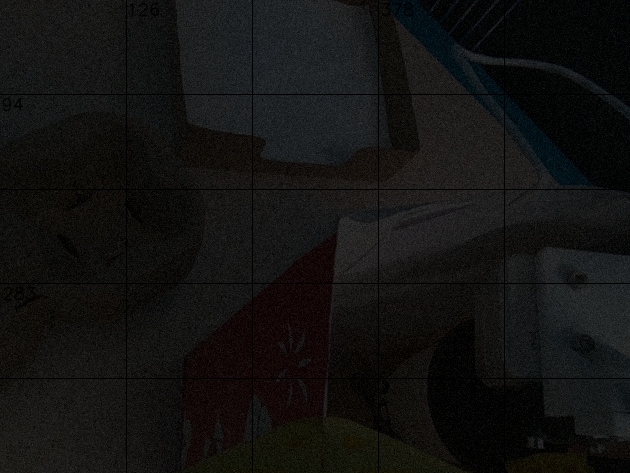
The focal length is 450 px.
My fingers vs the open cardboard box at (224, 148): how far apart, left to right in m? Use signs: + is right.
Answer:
-0.078
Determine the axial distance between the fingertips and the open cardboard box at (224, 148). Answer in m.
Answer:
0.290
